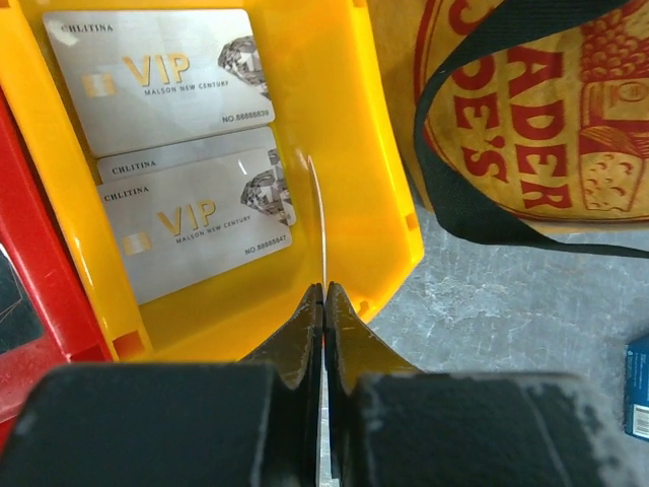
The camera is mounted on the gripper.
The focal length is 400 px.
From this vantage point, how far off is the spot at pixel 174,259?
Measured from the camera, the spot at pixel 174,259 is 7.2 in away.

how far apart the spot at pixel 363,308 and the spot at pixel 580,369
The distance of the spot at pixel 363,308 from the spot at pixel 580,369 is about 14.1 in.

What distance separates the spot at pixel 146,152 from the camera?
From the lens, the spot at pixel 146,152 is about 6.8 in away.

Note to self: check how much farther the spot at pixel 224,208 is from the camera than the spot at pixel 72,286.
Compared with the spot at pixel 72,286, the spot at pixel 224,208 is farther from the lens by 3.8 in.

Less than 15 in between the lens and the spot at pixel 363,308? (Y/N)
Y

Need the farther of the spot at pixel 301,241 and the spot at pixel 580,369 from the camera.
Ranking the spot at pixel 301,241 and the spot at pixel 580,369 by depth, the farther comes out as the spot at pixel 580,369.

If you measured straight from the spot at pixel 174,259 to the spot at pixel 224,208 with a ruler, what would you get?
From the spot at pixel 174,259 to the spot at pixel 224,208 it is 1.3 in.

